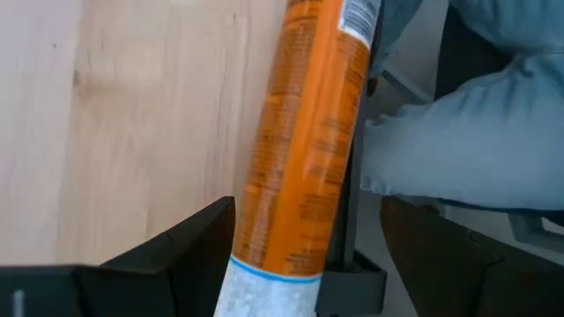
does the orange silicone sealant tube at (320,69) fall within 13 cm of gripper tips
yes

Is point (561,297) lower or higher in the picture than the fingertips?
lower

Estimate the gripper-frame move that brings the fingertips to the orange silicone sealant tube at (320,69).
right: 0.5 cm / up: 5.1 cm / forward: 3.3 cm

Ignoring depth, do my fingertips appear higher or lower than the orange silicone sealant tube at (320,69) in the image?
lower

